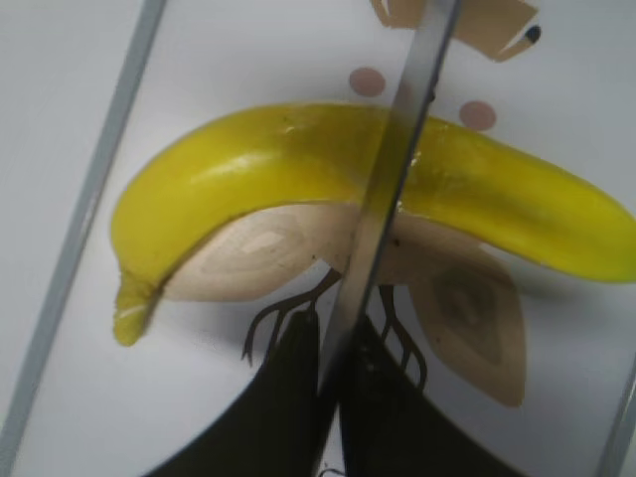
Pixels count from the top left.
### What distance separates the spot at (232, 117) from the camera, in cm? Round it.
16 centimeters.

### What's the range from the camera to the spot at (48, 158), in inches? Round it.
7 inches.

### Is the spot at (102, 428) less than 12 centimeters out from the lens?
No.

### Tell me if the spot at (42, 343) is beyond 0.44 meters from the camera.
No.

